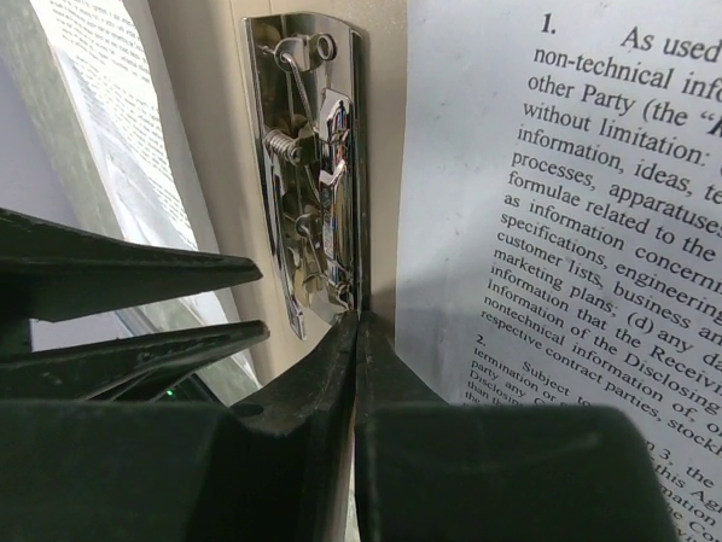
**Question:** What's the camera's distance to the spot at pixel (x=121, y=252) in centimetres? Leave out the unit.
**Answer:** 13.3

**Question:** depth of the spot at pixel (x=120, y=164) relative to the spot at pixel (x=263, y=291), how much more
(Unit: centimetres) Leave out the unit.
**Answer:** 9.7

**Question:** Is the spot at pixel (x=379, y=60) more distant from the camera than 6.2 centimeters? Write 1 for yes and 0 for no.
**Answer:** 1

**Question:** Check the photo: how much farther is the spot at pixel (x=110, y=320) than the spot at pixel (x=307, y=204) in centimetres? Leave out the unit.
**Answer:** 54.2

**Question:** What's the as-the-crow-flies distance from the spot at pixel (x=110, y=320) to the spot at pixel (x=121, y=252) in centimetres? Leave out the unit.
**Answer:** 61.7

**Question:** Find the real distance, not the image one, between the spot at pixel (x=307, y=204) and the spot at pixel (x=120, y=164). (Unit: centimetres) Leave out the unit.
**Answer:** 21.8

